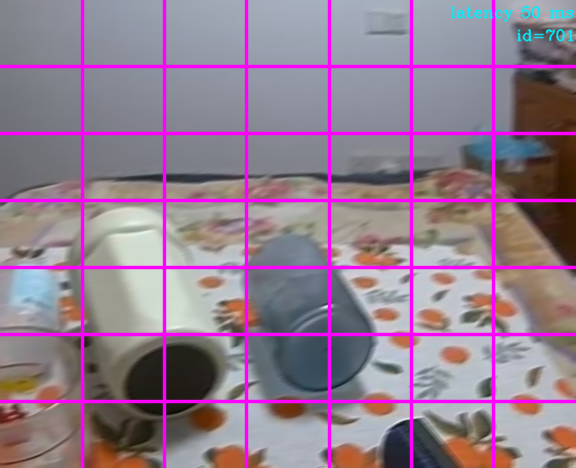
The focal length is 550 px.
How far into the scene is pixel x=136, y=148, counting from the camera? 226.2 cm.
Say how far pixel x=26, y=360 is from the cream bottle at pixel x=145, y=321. 8.5 cm.
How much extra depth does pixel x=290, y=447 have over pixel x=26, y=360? 8.8 cm.
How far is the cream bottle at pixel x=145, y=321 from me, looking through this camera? 27.9 cm.
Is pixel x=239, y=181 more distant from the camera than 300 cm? Nope.
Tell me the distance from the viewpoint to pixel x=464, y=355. 36.7 cm.
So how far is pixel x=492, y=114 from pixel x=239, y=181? 136.8 cm.
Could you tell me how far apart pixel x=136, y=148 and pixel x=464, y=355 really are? 209.4 cm.
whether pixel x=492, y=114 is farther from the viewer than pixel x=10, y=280 Yep.
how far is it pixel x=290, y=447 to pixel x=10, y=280 21.9 cm.
